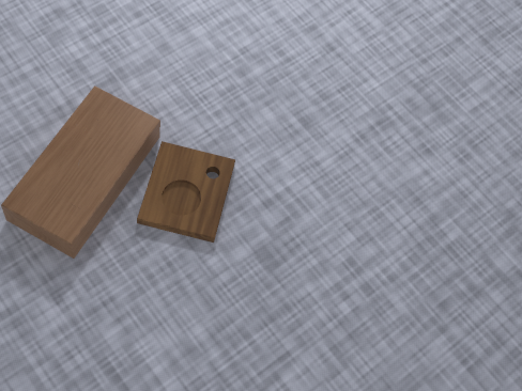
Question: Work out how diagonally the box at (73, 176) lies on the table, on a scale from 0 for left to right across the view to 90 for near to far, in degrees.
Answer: 62

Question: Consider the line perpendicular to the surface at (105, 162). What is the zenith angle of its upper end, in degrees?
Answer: 0

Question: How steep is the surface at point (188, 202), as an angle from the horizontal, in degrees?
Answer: 0

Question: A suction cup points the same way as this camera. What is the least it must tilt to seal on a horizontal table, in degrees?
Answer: 27

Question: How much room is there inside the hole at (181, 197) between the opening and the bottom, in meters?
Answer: 0.004

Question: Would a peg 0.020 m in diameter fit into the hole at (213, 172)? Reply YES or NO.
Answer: NO.

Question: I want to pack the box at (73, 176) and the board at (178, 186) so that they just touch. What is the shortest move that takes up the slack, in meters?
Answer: 0.005

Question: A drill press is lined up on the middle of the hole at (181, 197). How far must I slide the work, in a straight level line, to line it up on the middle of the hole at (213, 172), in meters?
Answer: 0.033

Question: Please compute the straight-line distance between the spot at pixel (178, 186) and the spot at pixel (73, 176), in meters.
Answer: 0.082

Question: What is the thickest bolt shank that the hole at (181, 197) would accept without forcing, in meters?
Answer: 0.030

